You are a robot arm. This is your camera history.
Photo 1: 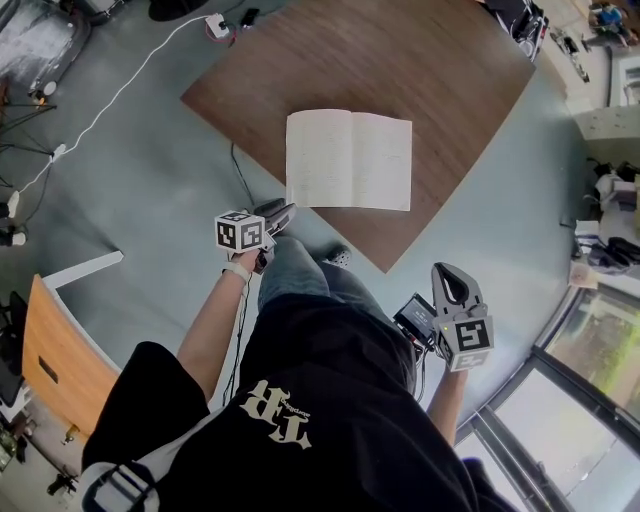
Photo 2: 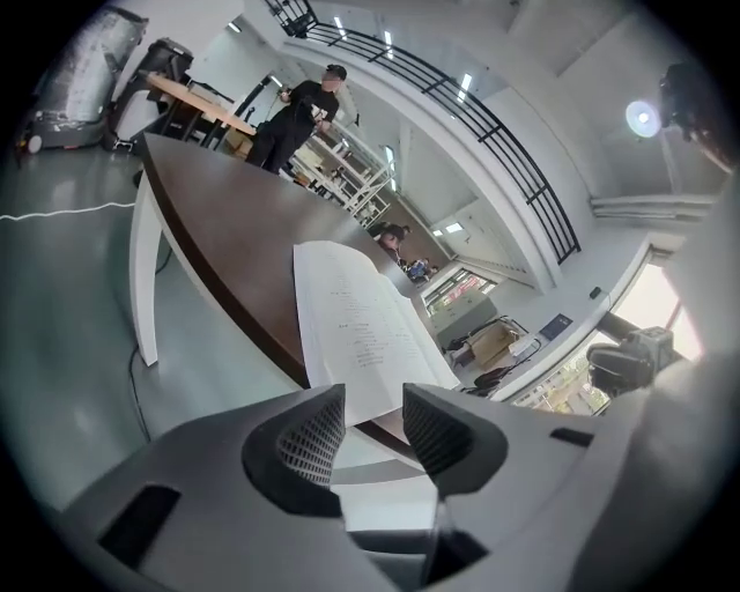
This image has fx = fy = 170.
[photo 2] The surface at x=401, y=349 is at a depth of 192mm.
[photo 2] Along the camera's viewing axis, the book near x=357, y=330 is 181mm out.
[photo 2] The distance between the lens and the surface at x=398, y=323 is 231mm.
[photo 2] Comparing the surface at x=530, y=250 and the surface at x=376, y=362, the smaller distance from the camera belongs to the surface at x=376, y=362.
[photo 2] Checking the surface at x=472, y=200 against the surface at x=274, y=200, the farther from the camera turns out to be the surface at x=472, y=200.
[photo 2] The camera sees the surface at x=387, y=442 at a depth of 156mm.
